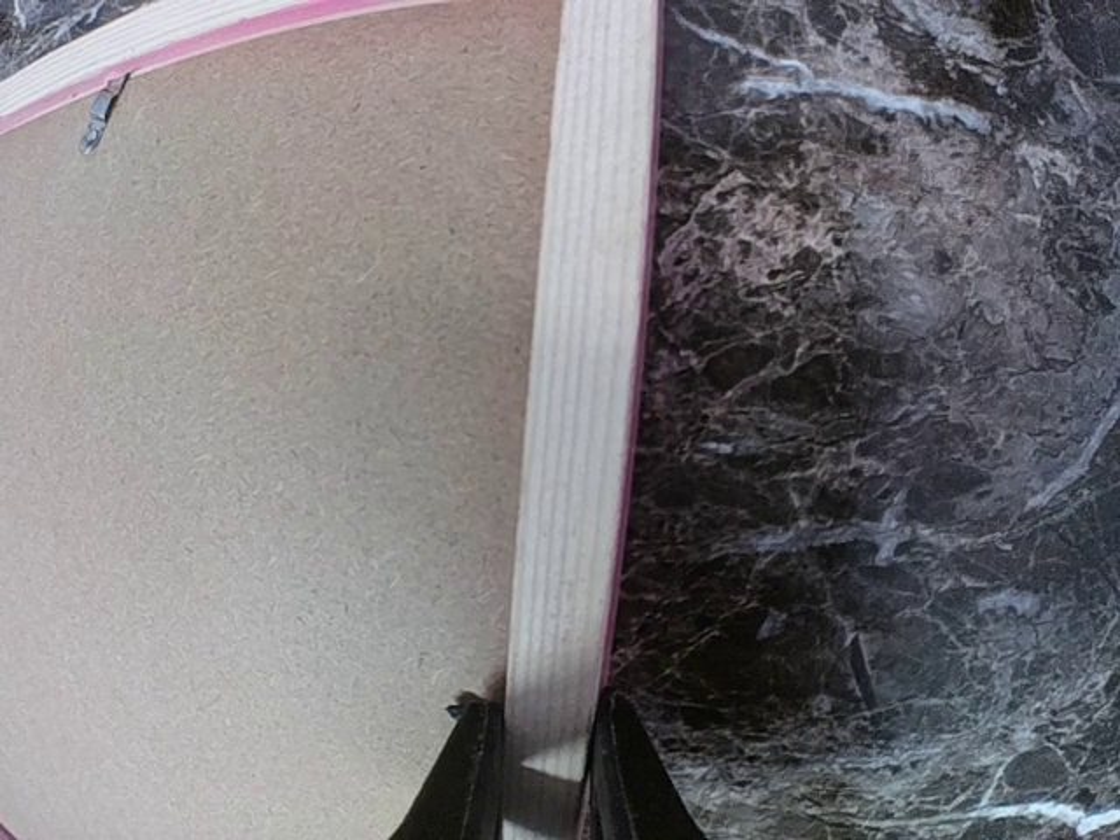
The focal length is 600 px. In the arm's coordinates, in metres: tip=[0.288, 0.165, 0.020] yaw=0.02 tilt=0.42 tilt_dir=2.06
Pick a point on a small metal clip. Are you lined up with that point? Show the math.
Small metal clip: at (102, 105)
Going straight down, the gripper lands at: (553, 706)
Error right in the image ≈ -0.113 m
Error up in the image ≈ 0.131 m
Image right, in the arm's axes = (cos(yaw), sin(yaw)) = (cos(0.02), sin(0.02)) = (1.000, 0.020)
Image up, in the arm's axes = (-sin(yaw), cos(yaw)) = (-0.020, 1.000)
Move = error right × image right + error up × image up = -0.113 × (1.000, 0.020) + 0.131 × (-0.020, 1.000) = (-0.116, 0.129) m
Target = tip + move = (0.288, 0.165) + (-0.116, 0.129) = (0.172, 0.294) m
Distance to move = √((-0.116)² + 0.129²) = 0.173 m
Lined up (within 0.02 m)? 0.173 ≥ 0.02, so no
